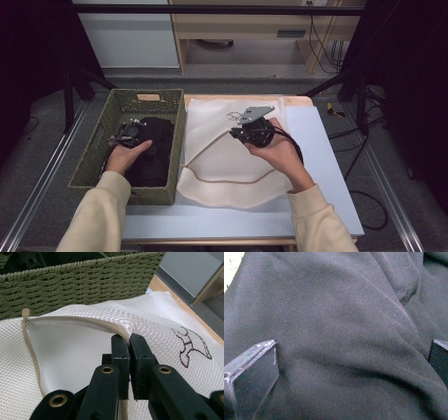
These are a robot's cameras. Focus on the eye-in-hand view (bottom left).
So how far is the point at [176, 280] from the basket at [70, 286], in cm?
I'd say 141.9 centimetres.
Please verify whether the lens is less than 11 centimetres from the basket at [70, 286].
No.
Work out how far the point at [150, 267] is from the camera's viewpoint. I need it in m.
About 0.324 metres.
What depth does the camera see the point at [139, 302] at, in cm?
Somewhere near 34.1 centimetres.
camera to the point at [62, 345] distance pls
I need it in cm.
Close to 23.4 centimetres.
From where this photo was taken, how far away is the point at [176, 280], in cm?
It's about 142.1 centimetres away.
